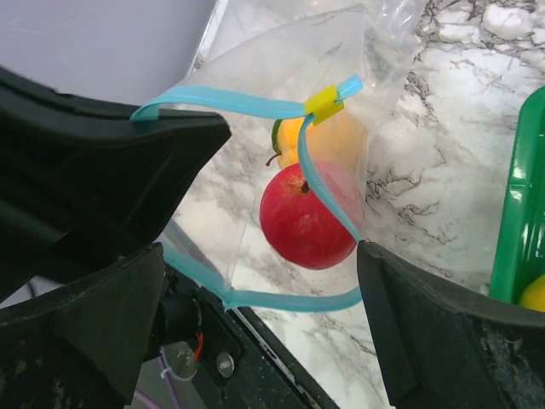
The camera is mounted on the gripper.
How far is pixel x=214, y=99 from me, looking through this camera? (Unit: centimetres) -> Roughly 14.1 centimetres from the viewpoint.
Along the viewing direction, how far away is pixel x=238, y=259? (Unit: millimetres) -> The camera is 427 millimetres from pixel x=238, y=259.
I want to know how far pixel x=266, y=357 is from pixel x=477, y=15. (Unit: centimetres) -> Estimated: 39.8 centimetres.
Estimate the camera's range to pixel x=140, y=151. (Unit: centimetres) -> I'd estimate 14.5 centimetres.
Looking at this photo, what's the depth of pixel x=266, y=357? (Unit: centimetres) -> 39.0 centimetres, roughly.
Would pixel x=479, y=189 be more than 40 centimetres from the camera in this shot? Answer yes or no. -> no
